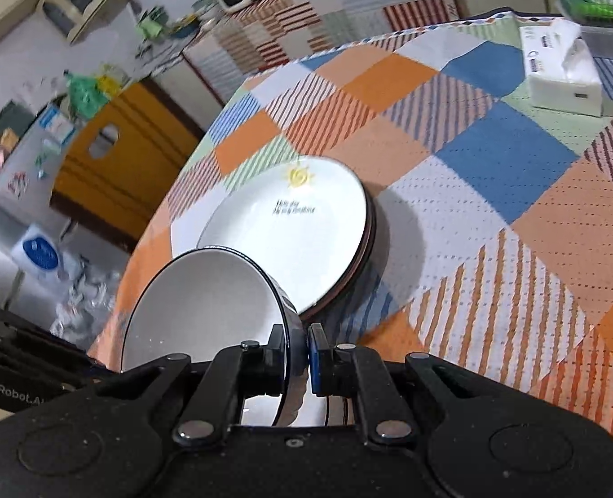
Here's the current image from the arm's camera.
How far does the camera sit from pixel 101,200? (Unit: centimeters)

about 66.9 centimetres

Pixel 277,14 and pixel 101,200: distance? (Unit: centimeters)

about 111.5 centimetres

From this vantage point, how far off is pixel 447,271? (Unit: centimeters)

about 27.5 centimetres

